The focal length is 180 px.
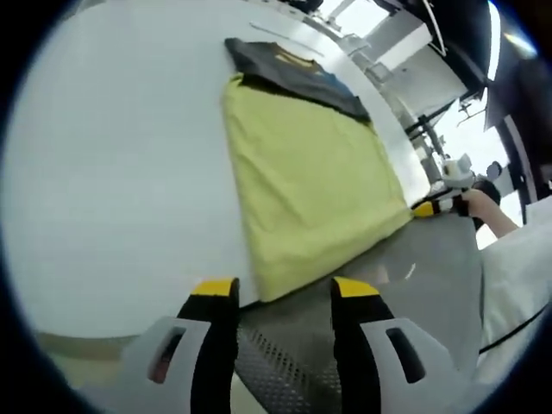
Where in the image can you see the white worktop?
(103, 173)

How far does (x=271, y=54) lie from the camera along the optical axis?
0.268 m

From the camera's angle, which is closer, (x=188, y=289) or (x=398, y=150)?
(x=188, y=289)

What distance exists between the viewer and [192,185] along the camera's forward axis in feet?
0.416

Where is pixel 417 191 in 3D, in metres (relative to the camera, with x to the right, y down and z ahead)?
(0.399, -0.032, 0.442)

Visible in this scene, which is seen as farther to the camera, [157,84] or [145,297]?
[157,84]

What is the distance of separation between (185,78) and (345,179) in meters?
0.241

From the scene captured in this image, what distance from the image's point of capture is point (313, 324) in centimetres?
13.9

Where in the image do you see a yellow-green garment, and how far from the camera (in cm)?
[310, 185], 19.3 cm

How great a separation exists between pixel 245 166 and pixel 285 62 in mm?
272

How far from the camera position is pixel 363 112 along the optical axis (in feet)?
1.143

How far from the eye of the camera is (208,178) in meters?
0.135

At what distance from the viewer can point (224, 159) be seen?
5.86 inches

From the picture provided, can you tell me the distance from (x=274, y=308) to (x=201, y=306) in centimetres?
7.4

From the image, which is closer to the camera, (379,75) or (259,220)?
(259,220)

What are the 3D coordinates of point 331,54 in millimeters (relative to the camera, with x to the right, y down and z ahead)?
(201, -619, 562)

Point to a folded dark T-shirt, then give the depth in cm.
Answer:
[290, 73], 26.2 cm

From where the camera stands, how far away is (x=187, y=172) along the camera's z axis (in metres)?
0.127

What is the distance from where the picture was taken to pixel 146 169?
0.109 meters

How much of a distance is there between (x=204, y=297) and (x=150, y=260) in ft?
0.160
